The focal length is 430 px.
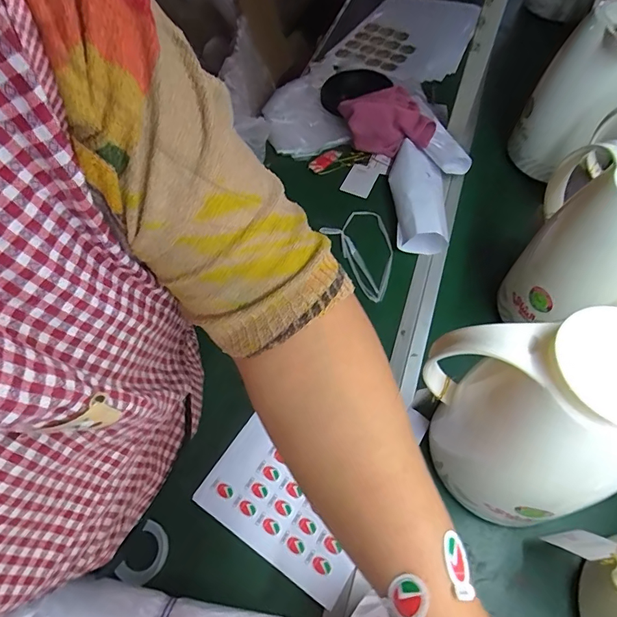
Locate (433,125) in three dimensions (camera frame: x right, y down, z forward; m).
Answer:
(0.212, -0.311, 0.724)

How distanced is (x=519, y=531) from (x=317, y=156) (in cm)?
62.8

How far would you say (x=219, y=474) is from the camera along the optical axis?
499 millimetres

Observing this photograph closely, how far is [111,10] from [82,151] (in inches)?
2.34

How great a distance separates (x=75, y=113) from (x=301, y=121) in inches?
27.71

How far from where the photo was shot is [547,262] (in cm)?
52.5

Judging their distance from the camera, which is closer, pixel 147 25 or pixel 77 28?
pixel 77 28

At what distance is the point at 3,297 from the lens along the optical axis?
0.20 meters

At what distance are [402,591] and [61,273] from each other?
230 mm

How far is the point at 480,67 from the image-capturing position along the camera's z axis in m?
0.65

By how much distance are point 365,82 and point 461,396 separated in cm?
69.0

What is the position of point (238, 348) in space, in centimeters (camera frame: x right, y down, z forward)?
(-4.6, 2.6, 27.9)

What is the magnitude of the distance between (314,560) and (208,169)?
0.41m

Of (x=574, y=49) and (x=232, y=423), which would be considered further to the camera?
(x=574, y=49)

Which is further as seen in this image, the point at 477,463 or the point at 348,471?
the point at 477,463

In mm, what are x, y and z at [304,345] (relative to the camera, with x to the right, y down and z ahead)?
(-2, 22, 256)

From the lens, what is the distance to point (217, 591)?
1.427 feet

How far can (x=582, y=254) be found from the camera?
0.48 m

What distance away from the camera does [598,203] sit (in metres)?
0.42

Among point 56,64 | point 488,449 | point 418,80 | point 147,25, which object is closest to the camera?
point 56,64

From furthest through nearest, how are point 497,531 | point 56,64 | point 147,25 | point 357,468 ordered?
point 497,531 → point 357,468 → point 147,25 → point 56,64

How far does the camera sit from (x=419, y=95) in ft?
2.71

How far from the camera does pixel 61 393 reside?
0.20 metres
